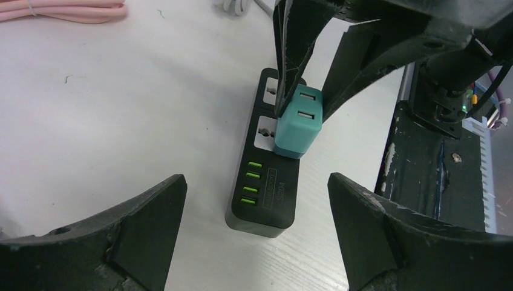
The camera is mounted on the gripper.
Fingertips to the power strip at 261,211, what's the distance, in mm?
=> 50 mm
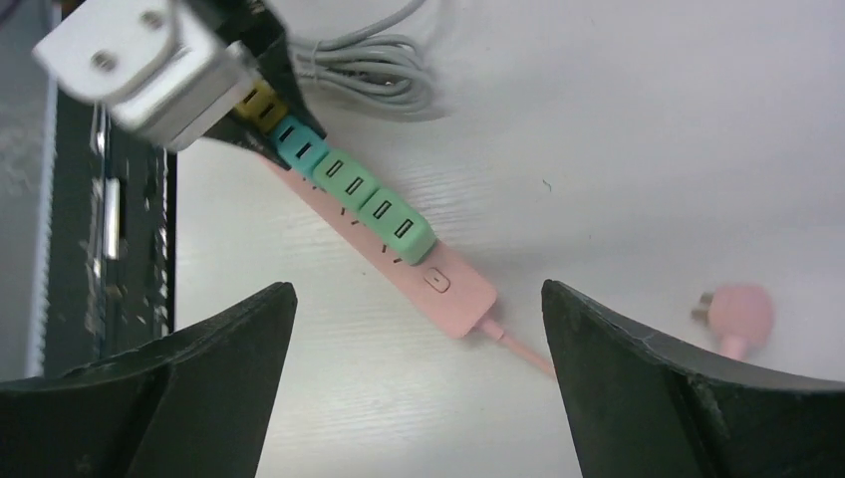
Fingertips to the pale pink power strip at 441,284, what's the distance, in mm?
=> 149 mm
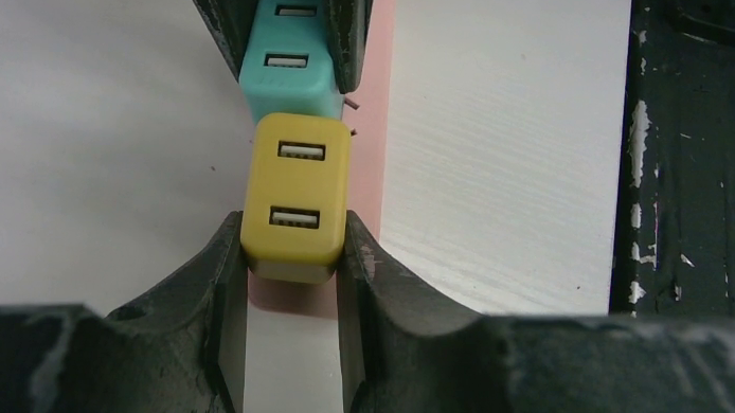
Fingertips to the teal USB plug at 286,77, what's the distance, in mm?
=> 49 mm
